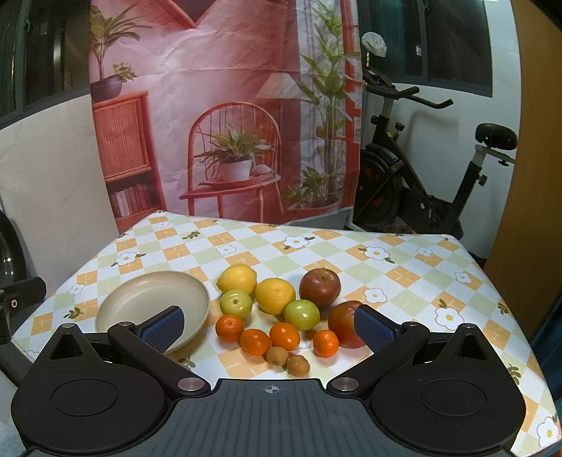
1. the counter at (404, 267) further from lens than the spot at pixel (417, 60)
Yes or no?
no
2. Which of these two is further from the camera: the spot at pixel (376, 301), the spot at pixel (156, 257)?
spot at pixel (156, 257)
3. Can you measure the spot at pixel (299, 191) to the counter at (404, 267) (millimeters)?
847
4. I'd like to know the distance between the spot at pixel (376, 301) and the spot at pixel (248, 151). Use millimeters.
844
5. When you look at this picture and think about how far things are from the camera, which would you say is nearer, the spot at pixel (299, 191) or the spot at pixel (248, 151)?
spot at pixel (248, 151)
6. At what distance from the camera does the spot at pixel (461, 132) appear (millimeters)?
1027
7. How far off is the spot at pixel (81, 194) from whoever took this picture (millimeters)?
1011
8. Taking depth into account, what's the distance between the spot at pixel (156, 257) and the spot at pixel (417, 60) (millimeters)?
1849
